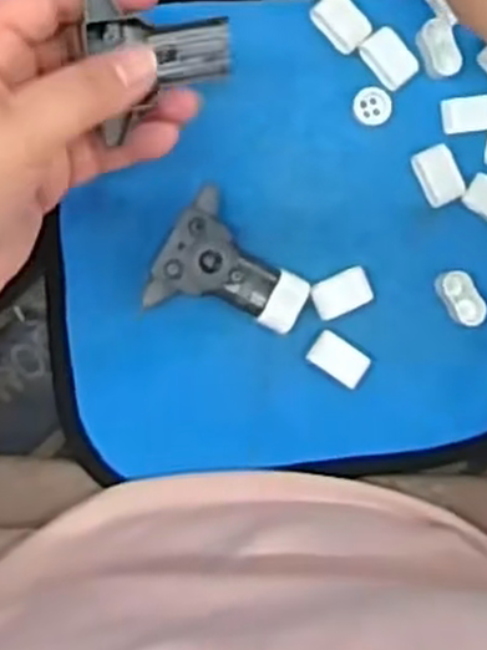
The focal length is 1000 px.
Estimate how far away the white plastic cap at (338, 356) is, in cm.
43.7
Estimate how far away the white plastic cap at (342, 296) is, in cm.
43.9
